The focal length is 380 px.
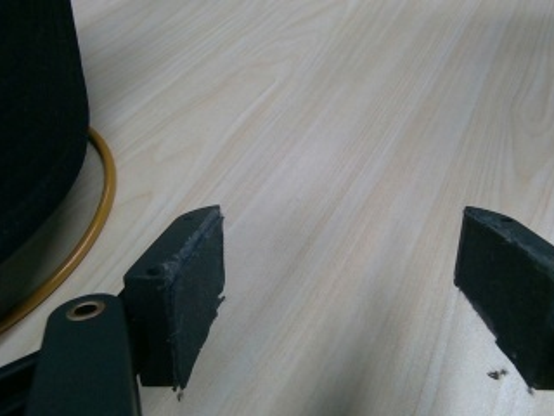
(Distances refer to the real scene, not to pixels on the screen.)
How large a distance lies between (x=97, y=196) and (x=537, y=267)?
19.6 cm

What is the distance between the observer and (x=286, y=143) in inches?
8.52

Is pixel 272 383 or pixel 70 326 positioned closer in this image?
pixel 70 326

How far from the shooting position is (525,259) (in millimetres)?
73

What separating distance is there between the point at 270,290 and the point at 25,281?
0.109 m

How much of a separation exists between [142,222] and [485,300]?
157 millimetres

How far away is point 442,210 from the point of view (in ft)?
0.590

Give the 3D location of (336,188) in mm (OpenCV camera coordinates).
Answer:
(31, -10, 194)

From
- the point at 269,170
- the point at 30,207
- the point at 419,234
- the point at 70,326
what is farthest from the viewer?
the point at 269,170

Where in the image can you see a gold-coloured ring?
(89, 234)

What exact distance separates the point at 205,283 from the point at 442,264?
11.7cm

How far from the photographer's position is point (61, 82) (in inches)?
6.62

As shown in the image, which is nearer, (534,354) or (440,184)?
(534,354)

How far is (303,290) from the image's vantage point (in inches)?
6.36

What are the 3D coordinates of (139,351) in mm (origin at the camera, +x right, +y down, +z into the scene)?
(-26, 27, 73)

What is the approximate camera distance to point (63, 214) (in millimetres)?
197

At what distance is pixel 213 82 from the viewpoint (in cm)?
25.6

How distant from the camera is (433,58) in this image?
0.841ft
